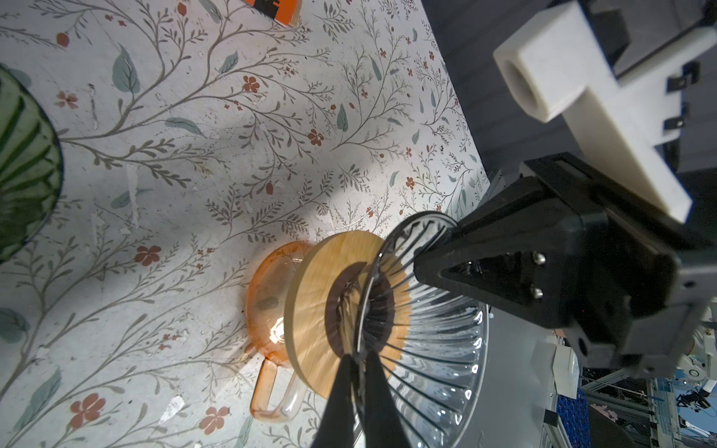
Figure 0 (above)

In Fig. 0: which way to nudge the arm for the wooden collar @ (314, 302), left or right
left
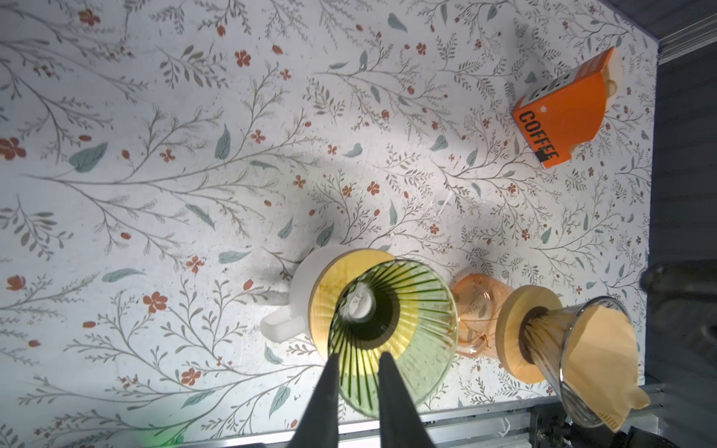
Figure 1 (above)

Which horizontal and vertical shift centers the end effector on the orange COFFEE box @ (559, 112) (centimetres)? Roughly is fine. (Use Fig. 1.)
29cm right, then 6cm up
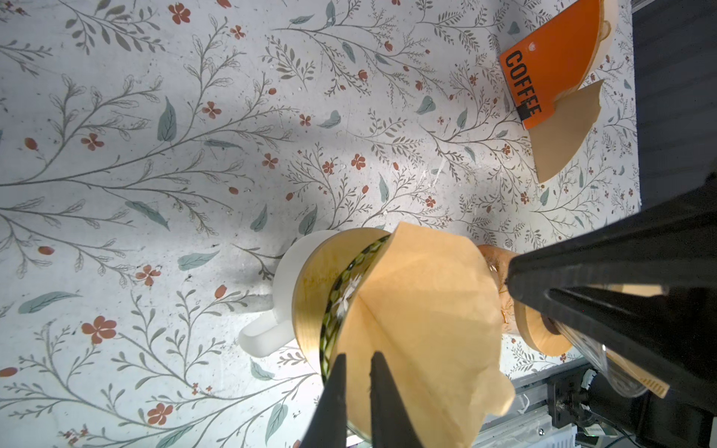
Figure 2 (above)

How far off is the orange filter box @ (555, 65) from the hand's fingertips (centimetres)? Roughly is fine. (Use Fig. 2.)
43cm
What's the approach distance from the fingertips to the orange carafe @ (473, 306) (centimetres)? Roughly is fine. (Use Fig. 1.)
22cm
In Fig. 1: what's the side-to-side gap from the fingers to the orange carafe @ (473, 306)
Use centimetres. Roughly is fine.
17cm right
